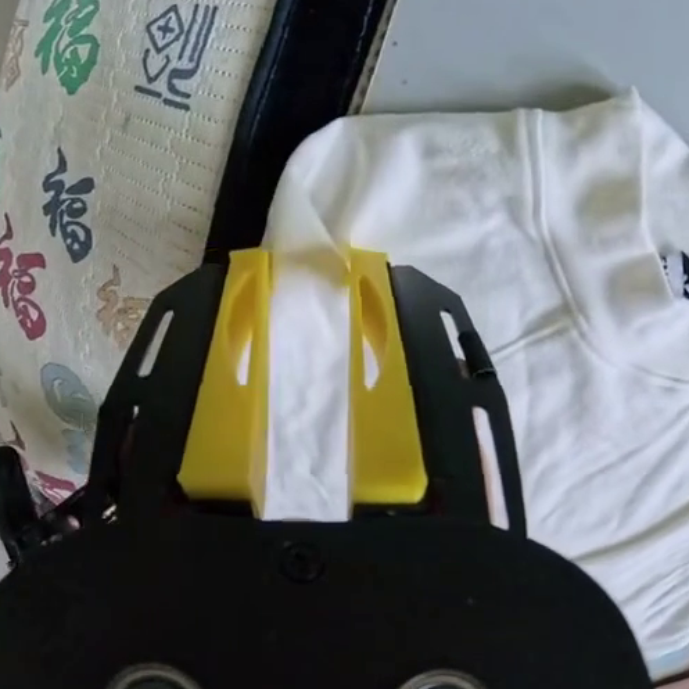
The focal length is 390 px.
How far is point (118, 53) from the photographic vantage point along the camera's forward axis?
0.209 meters

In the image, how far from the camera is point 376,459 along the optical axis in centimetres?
7.0

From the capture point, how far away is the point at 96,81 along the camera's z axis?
0.736 feet

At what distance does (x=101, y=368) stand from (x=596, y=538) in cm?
42.9

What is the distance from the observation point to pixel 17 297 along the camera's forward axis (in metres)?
0.357

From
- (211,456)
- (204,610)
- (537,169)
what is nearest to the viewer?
(204,610)

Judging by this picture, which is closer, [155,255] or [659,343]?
[659,343]

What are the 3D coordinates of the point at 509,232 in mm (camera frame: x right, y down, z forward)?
(76, -49, 166)

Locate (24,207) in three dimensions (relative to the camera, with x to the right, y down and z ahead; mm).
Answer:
(-332, -129, 304)

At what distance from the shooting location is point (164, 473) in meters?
0.065

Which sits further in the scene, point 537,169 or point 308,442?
point 308,442

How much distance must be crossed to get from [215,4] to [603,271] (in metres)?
0.266

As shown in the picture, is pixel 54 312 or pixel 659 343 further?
pixel 54 312

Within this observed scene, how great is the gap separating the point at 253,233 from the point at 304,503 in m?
0.193

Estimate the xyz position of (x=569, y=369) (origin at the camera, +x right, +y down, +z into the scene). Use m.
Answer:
(0.114, 0.016, 0.185)

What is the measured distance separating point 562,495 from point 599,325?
11.4 cm

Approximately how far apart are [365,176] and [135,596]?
171 millimetres

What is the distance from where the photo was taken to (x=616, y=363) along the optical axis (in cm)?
17.5

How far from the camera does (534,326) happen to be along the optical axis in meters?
0.182

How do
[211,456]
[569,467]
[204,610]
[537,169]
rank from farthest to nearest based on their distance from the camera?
[569,467], [537,169], [211,456], [204,610]

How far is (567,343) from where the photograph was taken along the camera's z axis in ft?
0.587

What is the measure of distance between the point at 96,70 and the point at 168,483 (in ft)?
1.079

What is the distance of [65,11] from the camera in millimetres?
209
